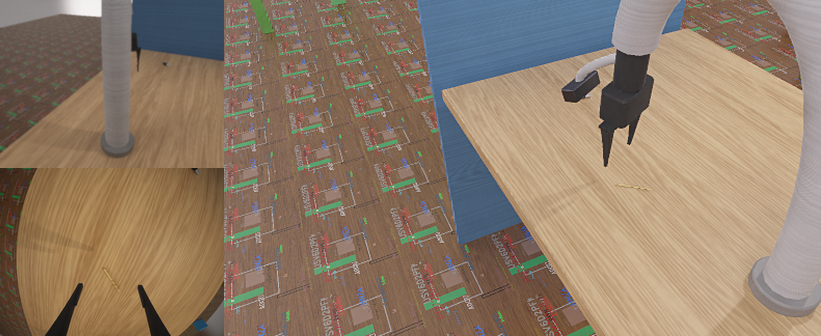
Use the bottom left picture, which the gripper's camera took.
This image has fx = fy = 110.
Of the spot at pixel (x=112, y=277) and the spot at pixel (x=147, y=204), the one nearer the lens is the spot at pixel (x=147, y=204).
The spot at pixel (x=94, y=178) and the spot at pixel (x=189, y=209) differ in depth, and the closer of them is the spot at pixel (x=94, y=178).
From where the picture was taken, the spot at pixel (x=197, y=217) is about 16.6 cm away.
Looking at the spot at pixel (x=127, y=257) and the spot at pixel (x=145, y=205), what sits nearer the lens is the spot at pixel (x=145, y=205).
